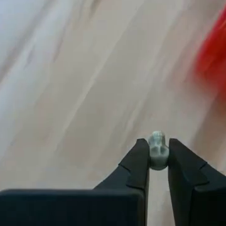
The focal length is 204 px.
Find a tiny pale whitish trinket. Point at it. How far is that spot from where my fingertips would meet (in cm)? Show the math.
Where the fingertips would meet: at (157, 150), depth ≈ 11.0 cm
Tiny pale whitish trinket: at (157, 149), depth ≈ 10.0 cm
Forward = object depth − fingertip depth = 10.0 − 11.0 = -1.0 cm
Right of the fingertips ≈ -0.1 cm
Down from the fingertips ≈ -0.2 cm
Straight-line distance = √(forward² + right² + down²) = √((-1.0)² + (-0.1)² + (-0.2)²) = 1.0 cm
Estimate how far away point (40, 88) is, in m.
0.228
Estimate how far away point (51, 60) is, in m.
0.232
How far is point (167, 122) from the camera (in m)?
0.245
